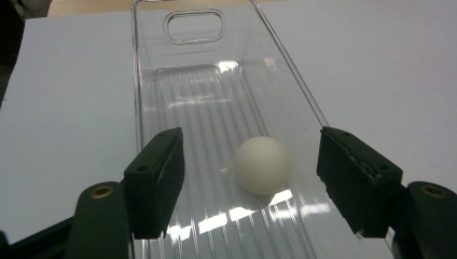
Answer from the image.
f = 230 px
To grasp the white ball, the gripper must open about 4 cm.
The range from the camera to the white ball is 16 cm.
